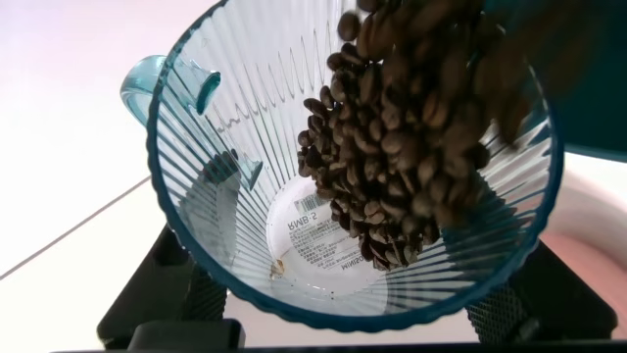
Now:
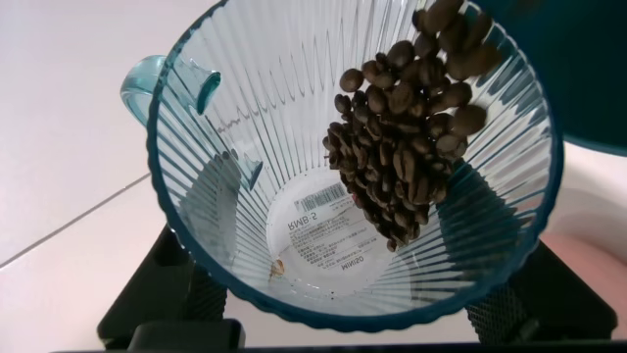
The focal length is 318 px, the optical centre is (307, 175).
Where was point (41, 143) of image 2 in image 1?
[27, 161]
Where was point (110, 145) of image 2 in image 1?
[96, 160]
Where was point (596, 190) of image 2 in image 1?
[578, 186]
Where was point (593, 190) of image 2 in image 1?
[575, 186]
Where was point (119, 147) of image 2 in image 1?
[105, 161]
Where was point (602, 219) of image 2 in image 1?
[586, 214]
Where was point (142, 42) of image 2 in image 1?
[126, 56]
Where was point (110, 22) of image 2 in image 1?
[94, 37]
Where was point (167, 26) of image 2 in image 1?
[150, 40]
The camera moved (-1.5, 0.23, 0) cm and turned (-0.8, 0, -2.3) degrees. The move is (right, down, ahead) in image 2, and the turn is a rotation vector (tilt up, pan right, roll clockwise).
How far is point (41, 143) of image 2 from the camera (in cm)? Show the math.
Same point in image 1: (27, 161)
Lens distortion: small
Without the rotation = (27, 161) rotated by (0.8, 0, 2.3) degrees = (28, 145)
Shift in x = 28 - 41 = -13 px
Pixels from centre = 28 - 307 = -279 px
Depth = (focal length · move right - pixels from centre · move ahead) / shift = (318 · (-1.5) - (-279) · 0) / (-13) = (-477 - 0) / (-13) = -477 / (-13) = 36.7 cm
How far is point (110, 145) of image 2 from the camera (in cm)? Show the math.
Same point in image 1: (96, 160)
Lens distortion: small
Without the rotation = (96, 160) rotated by (0.8, 0, 2.3) degrees = (97, 147)
Shift in x = 97 - 110 = -13 px
Pixels from centre = 97 - 307 = -210 px
Depth = (focal length · move right - pixels from centre · move ahead) / shift = (318 · (-1.5) - (-210) · 0) / (-13) = (-477 - 0) / (-13) = -477 / (-13) = 36.7 cm
